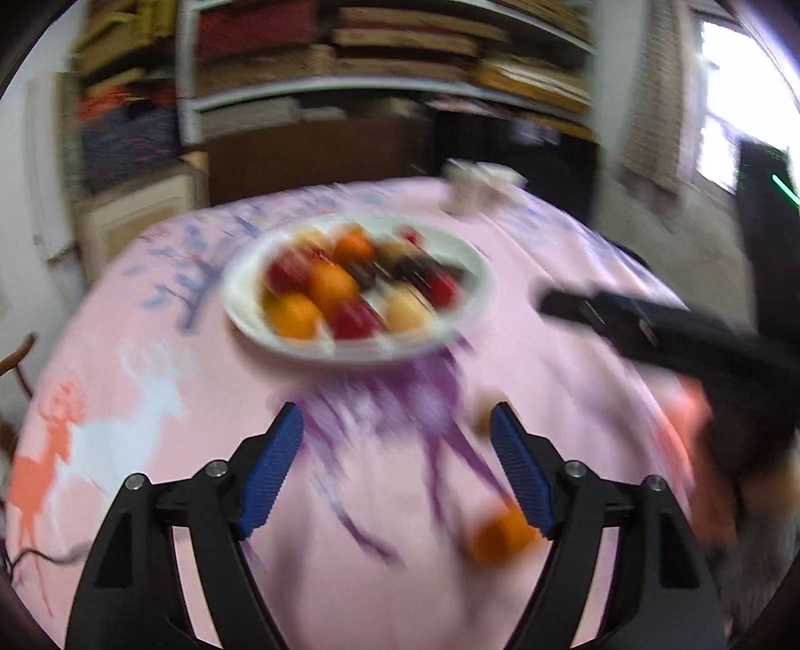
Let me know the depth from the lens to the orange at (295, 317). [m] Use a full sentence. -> Measured from the camera, the orange at (295, 317) is 0.216 meters away.
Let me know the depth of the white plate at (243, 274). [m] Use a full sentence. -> Measured from the camera, the white plate at (243, 274) is 0.283 meters away.
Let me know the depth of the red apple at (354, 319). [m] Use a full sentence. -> Measured from the camera, the red apple at (354, 319) is 0.211 meters away.
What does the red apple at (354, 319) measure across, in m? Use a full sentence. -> From the image, the width of the red apple at (354, 319) is estimated at 0.034 meters.
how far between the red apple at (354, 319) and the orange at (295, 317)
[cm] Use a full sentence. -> Between the red apple at (354, 319) and the orange at (295, 317), the distance is 4.4 centimeters.
